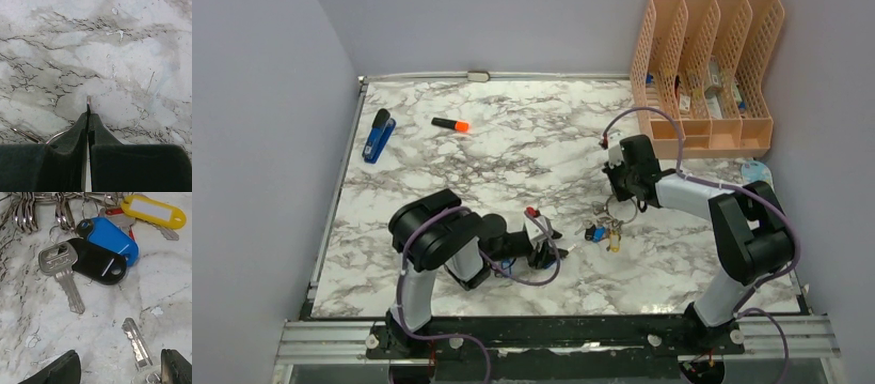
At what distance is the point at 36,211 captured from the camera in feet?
0.769

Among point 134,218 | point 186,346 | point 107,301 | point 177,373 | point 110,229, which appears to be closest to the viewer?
point 177,373

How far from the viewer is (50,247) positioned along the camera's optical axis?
0.208 meters

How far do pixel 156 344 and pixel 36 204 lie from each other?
14.0 centimetres

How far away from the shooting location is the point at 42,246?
213 mm

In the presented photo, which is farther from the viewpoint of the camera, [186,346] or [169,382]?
[186,346]

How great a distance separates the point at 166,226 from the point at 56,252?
0.079 m

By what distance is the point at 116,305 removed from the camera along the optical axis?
0.181 meters

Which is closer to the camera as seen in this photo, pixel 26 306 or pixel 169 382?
pixel 169 382

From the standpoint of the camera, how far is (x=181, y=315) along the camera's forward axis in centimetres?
17.5

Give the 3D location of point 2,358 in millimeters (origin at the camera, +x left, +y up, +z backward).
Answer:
(49, -38, -166)

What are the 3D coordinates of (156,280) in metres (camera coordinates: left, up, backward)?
(-0.038, 0.004, -0.191)

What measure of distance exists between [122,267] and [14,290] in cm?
6.7

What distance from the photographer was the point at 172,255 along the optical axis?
0.203 m

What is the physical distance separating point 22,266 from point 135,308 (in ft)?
0.255

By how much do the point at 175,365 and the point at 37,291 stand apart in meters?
0.106

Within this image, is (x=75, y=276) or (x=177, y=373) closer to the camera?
(x=177, y=373)

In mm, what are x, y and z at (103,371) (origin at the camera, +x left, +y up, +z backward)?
(-4, -44, -158)

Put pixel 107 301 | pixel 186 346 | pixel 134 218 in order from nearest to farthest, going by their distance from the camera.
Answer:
pixel 186 346
pixel 107 301
pixel 134 218

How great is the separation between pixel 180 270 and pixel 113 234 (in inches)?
1.95

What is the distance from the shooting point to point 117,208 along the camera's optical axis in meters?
0.231

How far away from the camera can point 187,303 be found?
0.179 metres

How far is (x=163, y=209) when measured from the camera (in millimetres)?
221
